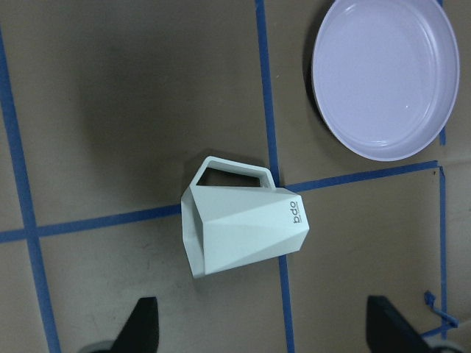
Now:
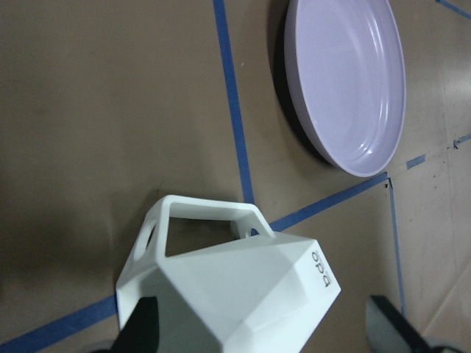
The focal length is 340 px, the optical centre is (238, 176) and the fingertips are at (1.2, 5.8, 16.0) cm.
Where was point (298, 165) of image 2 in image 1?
[323, 146]
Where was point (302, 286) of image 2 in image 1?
[272, 216]
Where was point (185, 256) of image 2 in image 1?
[206, 187]
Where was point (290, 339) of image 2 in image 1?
[251, 238]
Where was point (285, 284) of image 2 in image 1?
[258, 211]
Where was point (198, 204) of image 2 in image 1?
[228, 163]
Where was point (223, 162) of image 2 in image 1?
[256, 141]
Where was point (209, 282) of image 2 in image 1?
[210, 199]
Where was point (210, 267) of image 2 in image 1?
[214, 193]
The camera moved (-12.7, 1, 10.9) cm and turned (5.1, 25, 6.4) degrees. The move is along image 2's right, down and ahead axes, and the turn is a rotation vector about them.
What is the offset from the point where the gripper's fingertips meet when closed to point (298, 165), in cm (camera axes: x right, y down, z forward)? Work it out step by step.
Same point in image 1: (323, 146)
Lens distortion: small
With the camera's turn undone = (323, 146) rotated by (-5.1, -25, -6.4) degrees = (170, 176)
Shift in x = 170 - 298 = -128 px
Pixels from centre = 170 - 238 = -68 px
Depth = (focal length × move right - pixels from centre × move ahead) / shift = (340 × (-12.7) - (-68) × 10.9) / (-128) = (-4318 - (-741.2)) / (-128) = -3576.8 / (-128) = 27.9 cm
Right of the camera = (x - centre x) × depth / focal length = (298 - 238) × 27.9 / 340 = 4.9 cm
Down from the camera = (y - centre y) × depth / focal length = (165 - 176) × 27.9 / 340 = -0.9 cm
Offset = (right, down, depth) - fingertips = (4.9, -0.9, 27.9) - (1.2, 5.8, 16.0) = (3.7, -6.7, 11.9) cm
Between the fingers? no
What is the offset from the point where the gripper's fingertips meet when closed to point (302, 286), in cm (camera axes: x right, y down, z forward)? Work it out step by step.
Same point in image 1: (272, 216)
Lens distortion: small
With the camera's turn undone = (272, 216) rotated by (-5.1, -25, -6.4) degrees = (125, 255)
Shift in x = 125 - 302 = -177 px
Pixels from centre = 125 - 238 = -113 px
Depth = (focal length × move right - pixels from centre × move ahead) / shift = (340 × (-12.7) - (-113) × 10.9) / (-177) = (-4318 - (-1231.7)) / (-177) = -3086.3 / (-177) = 17.4 cm
Right of the camera = (x - centre x) × depth / focal length = (302 - 238) × 17.4 / 340 = 3.3 cm
Down from the camera = (y - centre y) × depth / focal length = (286 - 176) × 17.4 / 340 = 5.6 cm
Offset = (right, down, depth) - fingertips = (3.3, 5.6, 17.4) - (1.2, 5.8, 16.0) = (2.1, -0.2, 1.4) cm
Between the fingers? maybe
